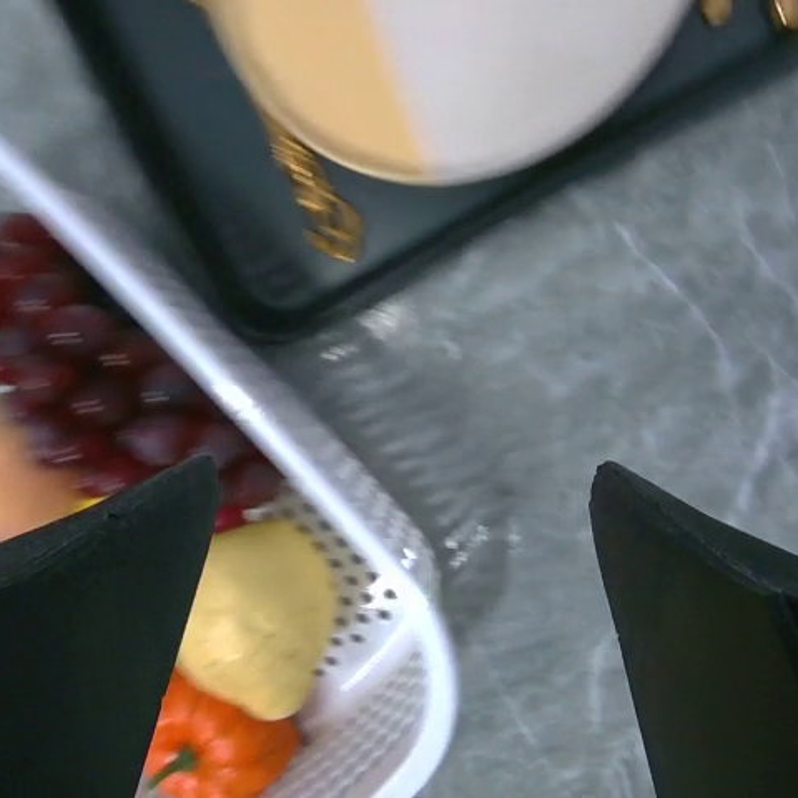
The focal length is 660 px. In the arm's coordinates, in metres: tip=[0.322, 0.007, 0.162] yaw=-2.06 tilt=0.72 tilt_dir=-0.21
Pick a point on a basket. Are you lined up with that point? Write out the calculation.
Basket: pixel (381, 714)
Where the gripper would land if lowered vertically: (497, 372)
Gap right in the image ≈ -0.047 m
Gap up in the image ≈ -0.163 m
Image right, in the arm's axes = (cos(yaw), sin(yaw)) = (cos(-2.06), sin(-2.06)) = (-0.470, -0.883)
Image up, in the arm's axes = (-sin(yaw), cos(yaw)) = (0.883, -0.470)
Move = gap right * image right + gap up * image up = -0.047 * (-0.470, -0.883) + (-0.163) * (0.883, -0.470) = (-0.122, 0.118) m
Goal = tip + move = (0.322, 0.007) + (-0.122, 0.118) = (0.200, 0.125) m
Distance to move = sqrt((-0.122)^2 + 0.118^2) = 0.170 m
Lined up (within 0.02 m)? 0.170 >= 0.02, so no
